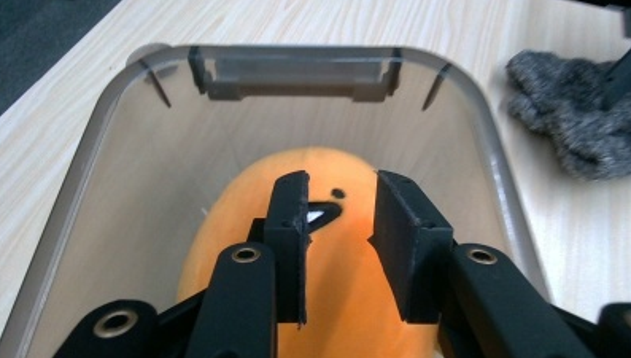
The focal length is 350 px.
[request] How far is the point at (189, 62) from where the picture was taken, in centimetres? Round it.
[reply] 16 centimetres
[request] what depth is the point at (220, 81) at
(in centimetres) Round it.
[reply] 17 centimetres
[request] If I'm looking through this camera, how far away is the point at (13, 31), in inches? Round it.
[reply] 52 inches
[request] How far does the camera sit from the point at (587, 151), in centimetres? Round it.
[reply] 24 centimetres
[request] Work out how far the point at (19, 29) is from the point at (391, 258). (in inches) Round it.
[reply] 71 inches
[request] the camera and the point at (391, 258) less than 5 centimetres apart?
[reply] no
